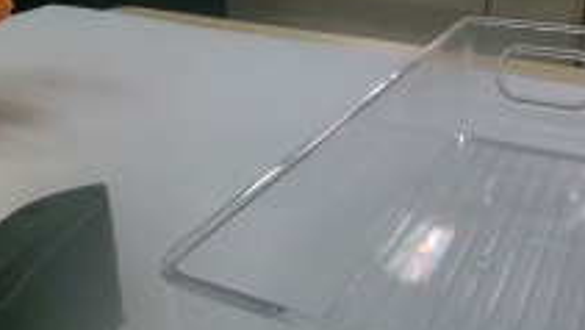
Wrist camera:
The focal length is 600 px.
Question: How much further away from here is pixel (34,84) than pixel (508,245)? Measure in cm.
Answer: 23.1 cm

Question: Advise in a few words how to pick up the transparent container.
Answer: Grip the rim or handle cutout gently, keeping it level.

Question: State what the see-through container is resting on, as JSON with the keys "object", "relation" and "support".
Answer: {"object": "clear plastic bin", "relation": "on", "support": "pale table surface"}

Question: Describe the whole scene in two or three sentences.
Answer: A clear plastic bin with a ribbed bottom and a handle cutout sits on a pale grey-white surface, with a shiny, faintly rainbow-coloured patch showing in its bottom. A dark gripper finger reaches in at the lower left. A bit of something orange is visible in the top left corner.

